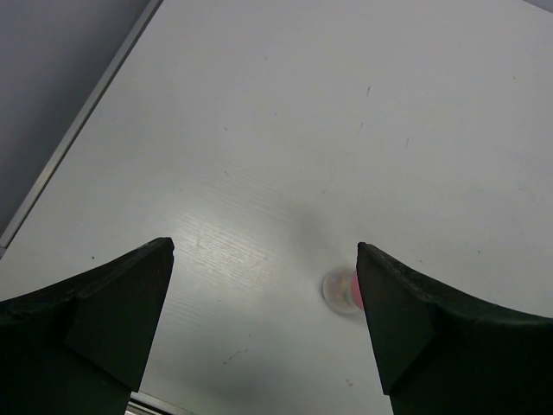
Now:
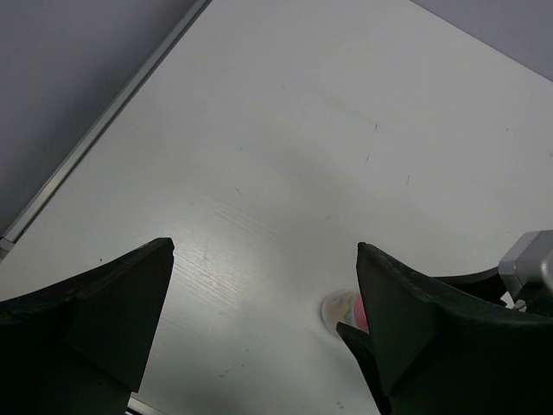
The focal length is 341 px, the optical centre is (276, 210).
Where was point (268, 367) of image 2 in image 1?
[272, 350]
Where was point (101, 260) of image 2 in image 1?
[94, 258]
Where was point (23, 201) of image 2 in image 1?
[11, 206]
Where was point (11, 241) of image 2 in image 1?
[3, 246]
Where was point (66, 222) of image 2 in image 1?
[55, 223]
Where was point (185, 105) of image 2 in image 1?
[163, 88]
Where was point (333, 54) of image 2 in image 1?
[316, 15]
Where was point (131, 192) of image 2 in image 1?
[117, 185]
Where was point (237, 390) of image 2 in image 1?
[242, 375]
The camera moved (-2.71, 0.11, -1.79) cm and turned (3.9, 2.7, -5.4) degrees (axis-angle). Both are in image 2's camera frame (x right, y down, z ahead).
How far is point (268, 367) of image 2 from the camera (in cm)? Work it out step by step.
Same point in image 1: (272, 350)
Lens distortion: small
With the camera's turn undone = (272, 350) rotated by (-3.9, -2.7, 5.4) degrees = (241, 377)
Shift in x = 241 - 268 = -27 px
Pixels from centre = 241 - 276 = -35 px
Depth = (focal length · move right - pixels from centre · move ahead) / shift = (341 · (-2.71) - (-35) · (-1.79)) / (-27) = (-924.11 - 62.65) / (-27) = -986.76 / (-27) = 36.5 cm
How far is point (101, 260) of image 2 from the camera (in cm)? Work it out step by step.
Same point in image 1: (94, 258)
Lens distortion: small
With the camera's turn undone = (94, 258) rotated by (-3.9, -2.7, 5.4) degrees = (66, 265)
Shift in x = 66 - 101 = -35 px
Pixels from centre = 66 - 276 = -210 px
Depth = (focal length · move right - pixels from centre · move ahead) / shift = (341 · (-2.71) - (-210) · (-1.79)) / (-35) = (-924.11 - 375.9) / (-35) = -1300.01 / (-35) = 37.1 cm
